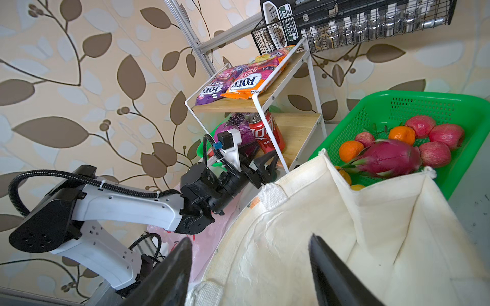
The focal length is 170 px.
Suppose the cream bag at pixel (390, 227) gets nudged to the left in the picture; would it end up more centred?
yes
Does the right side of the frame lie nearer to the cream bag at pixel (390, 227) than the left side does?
yes
